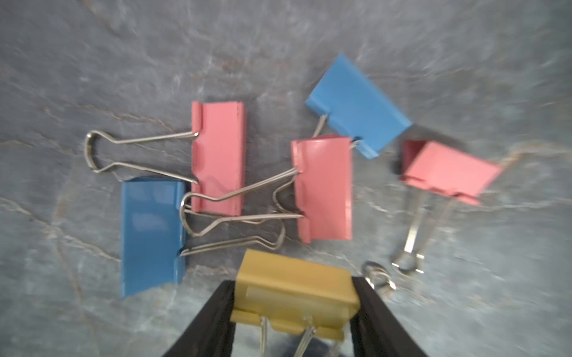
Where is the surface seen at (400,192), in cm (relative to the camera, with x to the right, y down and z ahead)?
(7.3, 1.0, 13.0)

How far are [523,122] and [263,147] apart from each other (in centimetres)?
18.1

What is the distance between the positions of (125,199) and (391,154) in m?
0.146

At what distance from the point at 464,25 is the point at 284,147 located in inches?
5.37

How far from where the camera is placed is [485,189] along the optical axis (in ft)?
0.456

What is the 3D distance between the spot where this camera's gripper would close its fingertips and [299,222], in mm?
31

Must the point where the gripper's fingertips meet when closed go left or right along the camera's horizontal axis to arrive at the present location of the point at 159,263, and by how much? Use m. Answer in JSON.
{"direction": "left", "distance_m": 0.065}

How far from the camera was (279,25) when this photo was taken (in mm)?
111

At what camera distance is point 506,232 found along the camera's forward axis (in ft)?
0.475

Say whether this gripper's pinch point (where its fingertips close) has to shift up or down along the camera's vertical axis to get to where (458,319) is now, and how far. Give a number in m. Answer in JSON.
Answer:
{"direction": "down", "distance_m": 0.047}

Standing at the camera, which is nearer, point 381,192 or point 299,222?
point 299,222

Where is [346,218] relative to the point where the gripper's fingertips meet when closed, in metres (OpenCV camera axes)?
(0.030, -0.030, 0.009)

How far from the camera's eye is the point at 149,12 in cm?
10.2

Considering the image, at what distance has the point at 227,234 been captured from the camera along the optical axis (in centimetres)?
11.6

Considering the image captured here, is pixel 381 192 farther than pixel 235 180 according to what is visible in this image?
Yes

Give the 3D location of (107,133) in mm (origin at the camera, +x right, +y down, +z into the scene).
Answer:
(-93, -21, 103)

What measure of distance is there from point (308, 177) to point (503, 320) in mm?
191

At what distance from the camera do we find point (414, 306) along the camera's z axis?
0.455 ft

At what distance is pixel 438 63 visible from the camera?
126 mm

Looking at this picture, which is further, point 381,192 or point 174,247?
point 381,192

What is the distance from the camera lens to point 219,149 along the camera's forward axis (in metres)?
0.098

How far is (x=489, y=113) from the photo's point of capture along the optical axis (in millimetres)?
135

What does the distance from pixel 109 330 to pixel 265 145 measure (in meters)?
0.131

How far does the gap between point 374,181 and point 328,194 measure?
4.3 cm

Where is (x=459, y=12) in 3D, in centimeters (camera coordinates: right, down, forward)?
(10.8, -9.7, 12.5)
